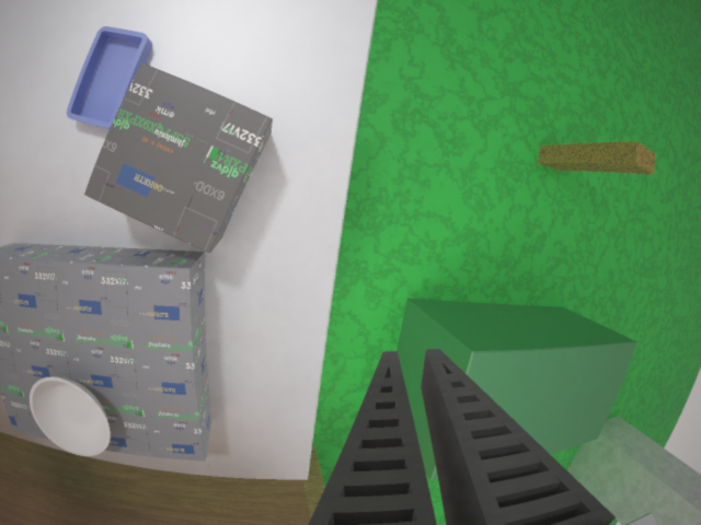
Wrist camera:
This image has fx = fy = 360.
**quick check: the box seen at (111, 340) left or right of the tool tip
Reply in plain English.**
Relative to my fingers, the box seen at (111, 340) is on my left.

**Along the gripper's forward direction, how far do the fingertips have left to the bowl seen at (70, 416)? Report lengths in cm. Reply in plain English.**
The gripper's remaining advance to be level with the bowl seen at (70, 416) is 7.9 centimeters.

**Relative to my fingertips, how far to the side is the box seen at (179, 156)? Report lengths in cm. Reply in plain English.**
The sideways correction needed to align the end effector with the box seen at (179, 156) is 13.4 centimeters to the left.

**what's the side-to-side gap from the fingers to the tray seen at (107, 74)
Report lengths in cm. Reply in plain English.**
To line the gripper up with the tray seen at (107, 74), it needs to move 24.0 centimeters to the left.

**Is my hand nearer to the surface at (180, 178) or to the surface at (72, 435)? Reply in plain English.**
When the surface at (180, 178) and the surface at (72, 435) are compared by distance to the fingertips, the closer is the surface at (180, 178).

